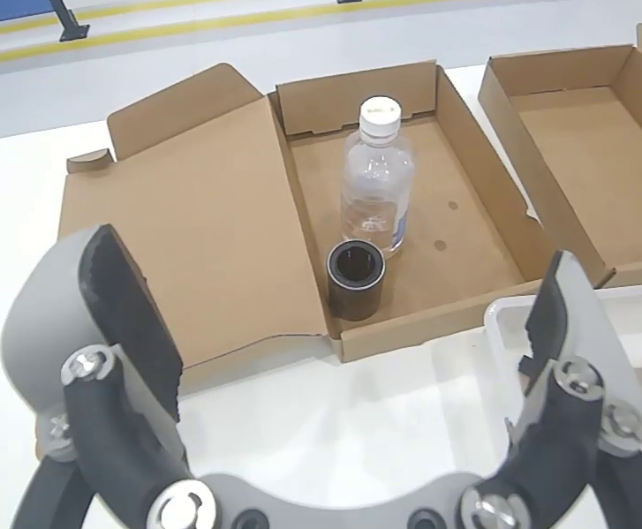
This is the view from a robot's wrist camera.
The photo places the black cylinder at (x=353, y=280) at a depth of 39.4 cm.
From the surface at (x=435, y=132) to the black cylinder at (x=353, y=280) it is 26.0 cm.
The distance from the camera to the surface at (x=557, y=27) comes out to 200.7 cm.
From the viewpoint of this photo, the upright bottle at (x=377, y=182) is 33.6 cm away.
